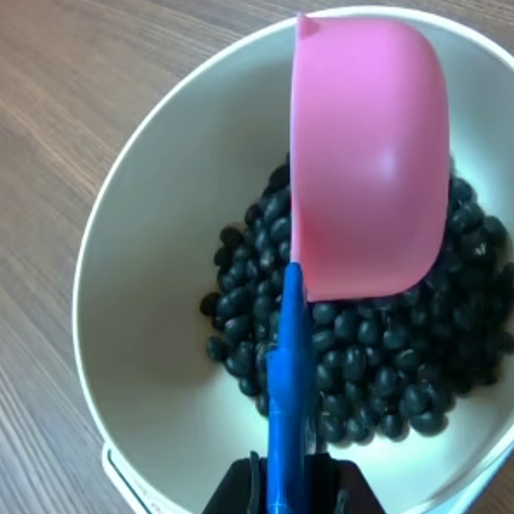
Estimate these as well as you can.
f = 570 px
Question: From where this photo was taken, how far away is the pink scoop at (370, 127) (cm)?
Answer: 12.4 cm.

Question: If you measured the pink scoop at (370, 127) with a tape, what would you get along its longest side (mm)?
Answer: 66 mm.

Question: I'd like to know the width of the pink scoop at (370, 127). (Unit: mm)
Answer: 38 mm.

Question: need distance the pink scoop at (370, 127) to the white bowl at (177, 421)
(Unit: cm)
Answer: 13.0 cm.

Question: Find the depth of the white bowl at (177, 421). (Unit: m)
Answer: 0.204 m.

